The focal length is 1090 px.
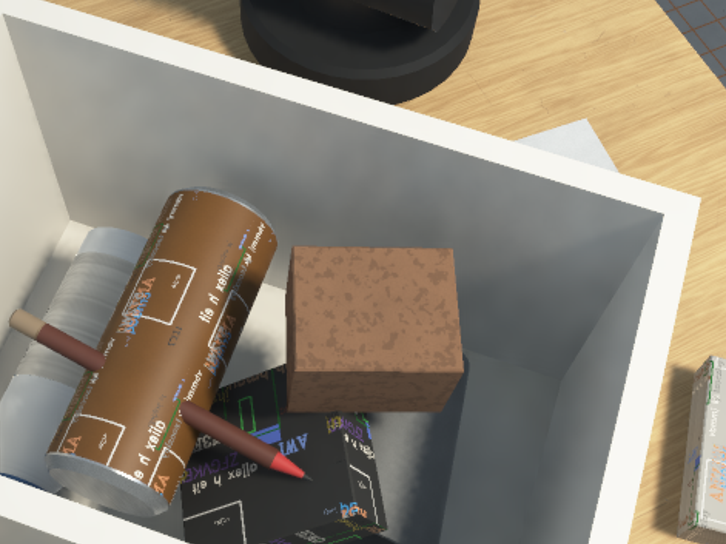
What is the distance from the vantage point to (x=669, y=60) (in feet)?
2.206

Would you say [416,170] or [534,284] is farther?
[534,284]

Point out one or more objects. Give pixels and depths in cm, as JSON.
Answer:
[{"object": "box", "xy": [272, 500], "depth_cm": 42.9}, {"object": "pen", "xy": [187, 407], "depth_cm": 42.4}, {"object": "can", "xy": [164, 352], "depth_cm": 42.6}]

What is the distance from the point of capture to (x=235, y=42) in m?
0.657

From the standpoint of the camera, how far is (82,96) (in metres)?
0.476

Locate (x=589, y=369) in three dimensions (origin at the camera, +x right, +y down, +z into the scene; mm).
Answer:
(99, 42, 480)

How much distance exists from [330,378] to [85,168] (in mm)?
203

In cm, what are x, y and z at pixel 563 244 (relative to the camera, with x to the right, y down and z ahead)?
(8.3, -1.2, 45.7)

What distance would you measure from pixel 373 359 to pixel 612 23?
0.373 metres

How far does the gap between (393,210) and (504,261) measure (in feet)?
0.178

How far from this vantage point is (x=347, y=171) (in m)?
0.461

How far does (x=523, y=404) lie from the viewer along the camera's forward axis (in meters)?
0.557

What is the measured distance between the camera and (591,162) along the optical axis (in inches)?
24.82

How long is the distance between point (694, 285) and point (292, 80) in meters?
0.279

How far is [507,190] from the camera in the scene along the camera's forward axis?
1.431 feet

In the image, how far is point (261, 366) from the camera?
0.556m
